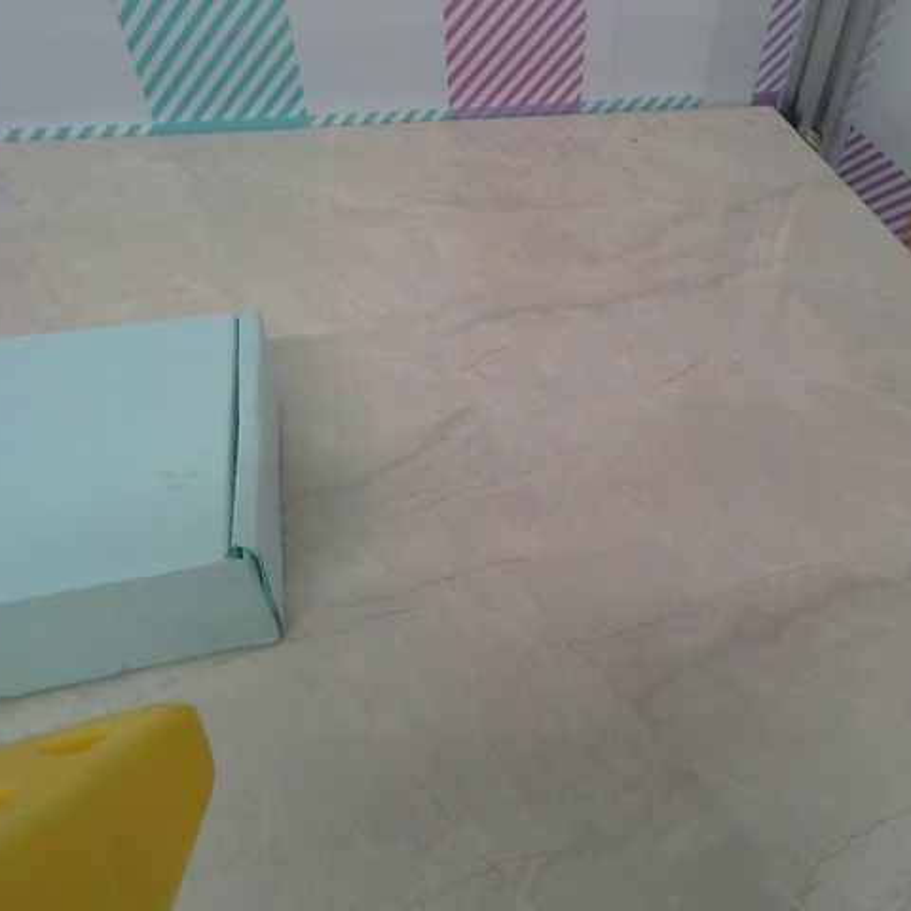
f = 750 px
how far is the pale teal paper box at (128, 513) off the gripper centerline, left or right? Answer: 4.5 inches left
What's the camera depth reading for the pale teal paper box? Answer: ~7.5 inches
